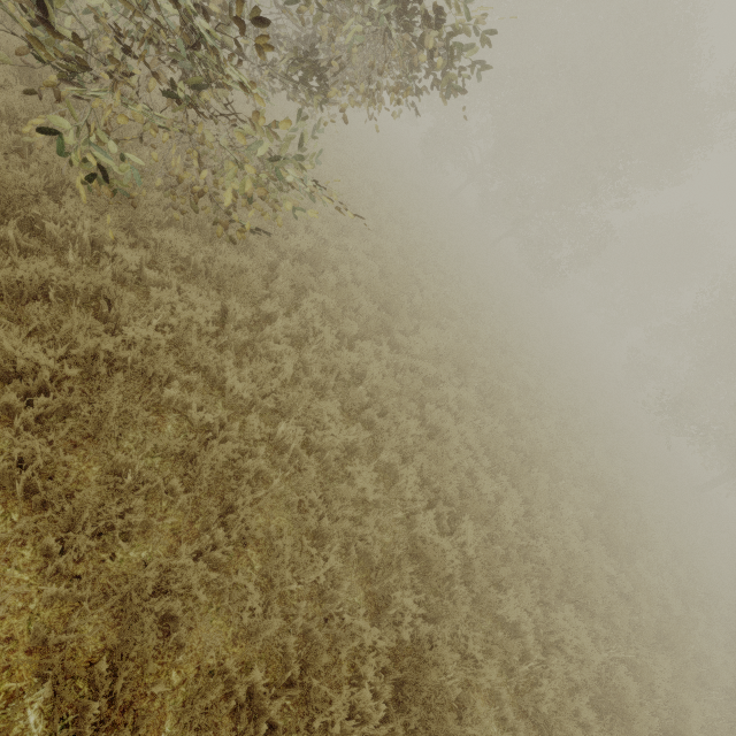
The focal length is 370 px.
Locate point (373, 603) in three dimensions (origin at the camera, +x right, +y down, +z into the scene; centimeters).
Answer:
(7, 298, 467)

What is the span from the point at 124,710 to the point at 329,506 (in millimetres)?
2510

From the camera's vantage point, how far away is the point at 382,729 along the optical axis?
11.6ft

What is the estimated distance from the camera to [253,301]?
20.2 ft

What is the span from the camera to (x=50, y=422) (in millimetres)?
3598

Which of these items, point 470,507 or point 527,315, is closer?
point 470,507

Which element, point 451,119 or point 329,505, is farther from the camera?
point 451,119

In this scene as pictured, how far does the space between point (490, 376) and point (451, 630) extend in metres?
7.62

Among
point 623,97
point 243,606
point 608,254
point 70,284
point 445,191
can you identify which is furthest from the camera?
point 608,254

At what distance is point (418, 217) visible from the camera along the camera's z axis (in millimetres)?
18859

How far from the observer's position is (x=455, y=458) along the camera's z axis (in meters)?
7.46

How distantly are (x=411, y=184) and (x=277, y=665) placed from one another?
22.3 meters

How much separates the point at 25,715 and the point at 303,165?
21.2 feet

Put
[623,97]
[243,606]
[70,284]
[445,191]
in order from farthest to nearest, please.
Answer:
[445,191] > [623,97] > [70,284] > [243,606]

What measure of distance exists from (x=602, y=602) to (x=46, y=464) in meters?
9.45

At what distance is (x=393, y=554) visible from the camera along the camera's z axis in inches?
208

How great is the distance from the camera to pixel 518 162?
24.7 meters

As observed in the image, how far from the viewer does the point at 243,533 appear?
3865 mm

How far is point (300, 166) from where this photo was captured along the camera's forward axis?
522 cm

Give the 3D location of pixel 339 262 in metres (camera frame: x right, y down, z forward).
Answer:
(-0.71, -2.63, 9.21)

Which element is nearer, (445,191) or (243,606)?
(243,606)
